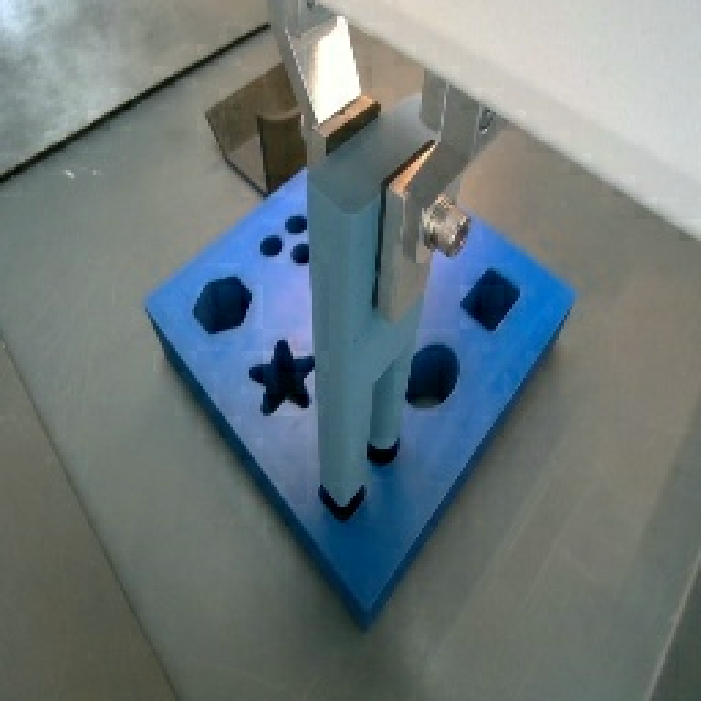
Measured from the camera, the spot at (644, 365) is 345 millimeters away.
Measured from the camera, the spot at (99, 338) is 364 millimeters away.
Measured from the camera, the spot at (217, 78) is 550 millimeters away.
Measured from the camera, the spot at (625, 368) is 344 millimeters away.
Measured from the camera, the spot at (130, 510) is 295 millimeters away.
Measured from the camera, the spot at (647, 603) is 265 millimeters away.
